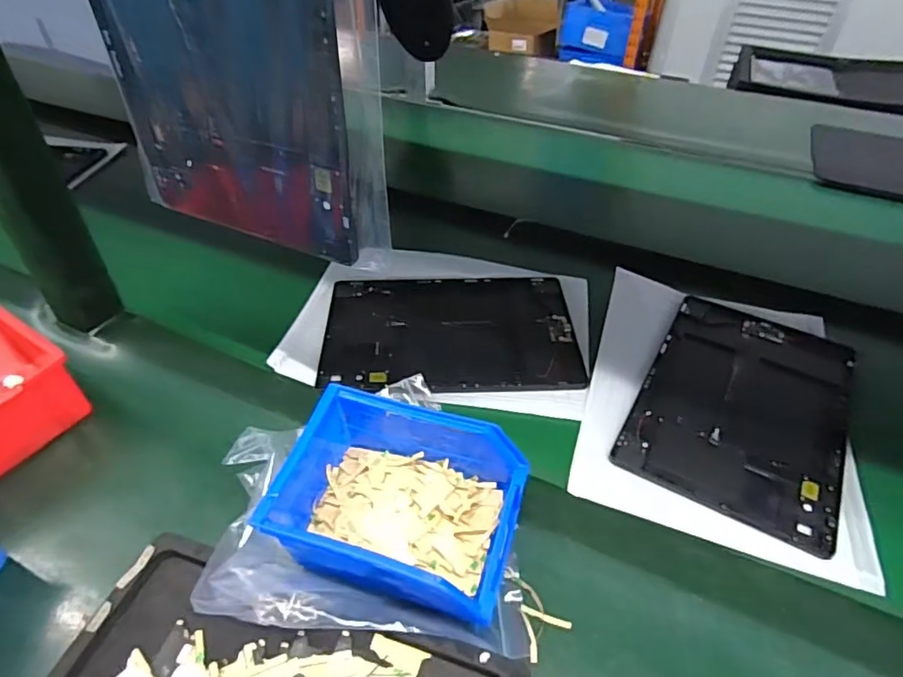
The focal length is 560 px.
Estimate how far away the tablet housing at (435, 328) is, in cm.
52.9
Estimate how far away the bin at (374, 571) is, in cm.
36.1
